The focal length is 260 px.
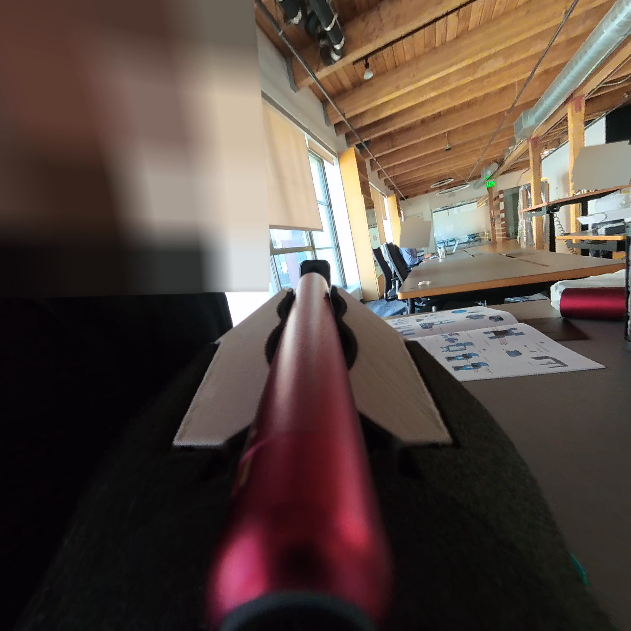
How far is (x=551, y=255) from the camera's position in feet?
4.28

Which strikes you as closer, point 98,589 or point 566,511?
point 98,589

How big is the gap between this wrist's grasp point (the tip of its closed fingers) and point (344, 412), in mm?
101

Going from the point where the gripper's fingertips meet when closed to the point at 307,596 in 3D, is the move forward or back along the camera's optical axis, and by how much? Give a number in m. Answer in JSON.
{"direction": "back", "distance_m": 0.113}

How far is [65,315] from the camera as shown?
8.73 inches

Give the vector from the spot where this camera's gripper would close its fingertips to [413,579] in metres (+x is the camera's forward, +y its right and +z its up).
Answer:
(-0.112, 0.016, -0.055)

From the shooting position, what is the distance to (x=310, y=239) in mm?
4092

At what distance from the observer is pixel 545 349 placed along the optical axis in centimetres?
43.3

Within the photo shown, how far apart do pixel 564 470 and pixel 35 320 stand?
44.7 centimetres

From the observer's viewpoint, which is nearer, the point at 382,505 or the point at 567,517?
the point at 382,505

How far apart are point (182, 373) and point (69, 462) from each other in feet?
0.71

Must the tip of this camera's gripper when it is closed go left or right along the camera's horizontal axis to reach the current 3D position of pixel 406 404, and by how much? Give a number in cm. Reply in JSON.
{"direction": "right", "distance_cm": 2.6}

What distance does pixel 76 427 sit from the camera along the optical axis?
212mm

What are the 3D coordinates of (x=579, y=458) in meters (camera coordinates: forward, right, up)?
(0.233, 0.232, -0.126)

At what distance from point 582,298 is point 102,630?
71.1 cm

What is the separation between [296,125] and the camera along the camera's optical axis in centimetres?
342.3

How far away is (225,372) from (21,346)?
217 mm

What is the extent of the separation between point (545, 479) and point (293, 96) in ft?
14.14

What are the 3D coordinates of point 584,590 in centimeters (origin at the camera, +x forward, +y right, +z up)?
(4.2, 4.3, -4.4)

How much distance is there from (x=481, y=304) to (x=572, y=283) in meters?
0.80

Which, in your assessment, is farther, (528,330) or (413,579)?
(528,330)

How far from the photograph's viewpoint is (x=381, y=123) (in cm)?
492.6

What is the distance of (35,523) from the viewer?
0.602 feet

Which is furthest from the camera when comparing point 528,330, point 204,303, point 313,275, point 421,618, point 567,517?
point 528,330

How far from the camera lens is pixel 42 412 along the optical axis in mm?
195

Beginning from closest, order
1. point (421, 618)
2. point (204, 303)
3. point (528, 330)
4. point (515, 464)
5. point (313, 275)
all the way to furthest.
point (421, 618), point (515, 464), point (313, 275), point (204, 303), point (528, 330)

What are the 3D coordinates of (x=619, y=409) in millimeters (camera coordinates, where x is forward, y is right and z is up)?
(278, 319, -99)
